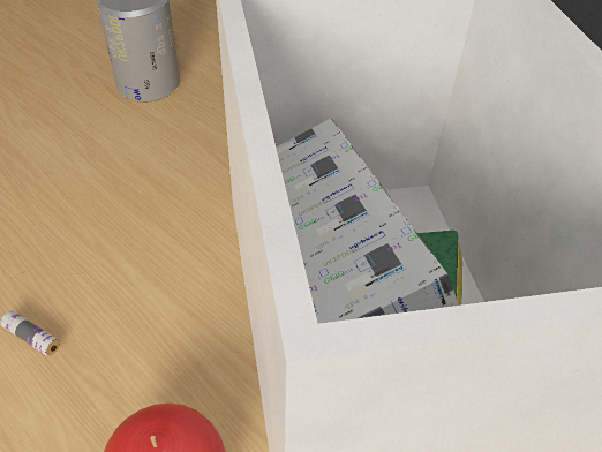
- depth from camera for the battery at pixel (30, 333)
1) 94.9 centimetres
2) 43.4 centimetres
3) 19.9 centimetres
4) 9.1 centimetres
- 2
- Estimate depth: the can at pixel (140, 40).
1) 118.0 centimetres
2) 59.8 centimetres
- 2
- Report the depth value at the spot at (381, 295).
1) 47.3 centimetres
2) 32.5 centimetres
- 2
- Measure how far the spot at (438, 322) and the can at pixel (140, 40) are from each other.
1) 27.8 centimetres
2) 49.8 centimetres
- 2
